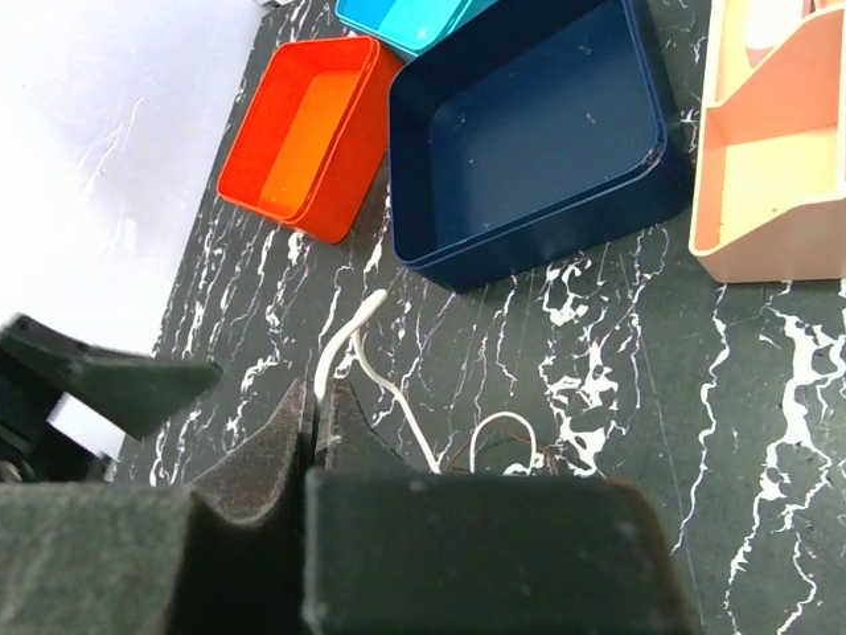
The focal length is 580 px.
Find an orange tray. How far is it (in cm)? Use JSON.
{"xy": [286, 179], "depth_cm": 65.3}
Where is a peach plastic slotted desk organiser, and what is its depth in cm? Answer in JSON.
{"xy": [796, 217], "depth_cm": 22.7}
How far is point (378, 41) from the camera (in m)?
0.505
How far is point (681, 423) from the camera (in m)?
0.302
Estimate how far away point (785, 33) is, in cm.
25.4
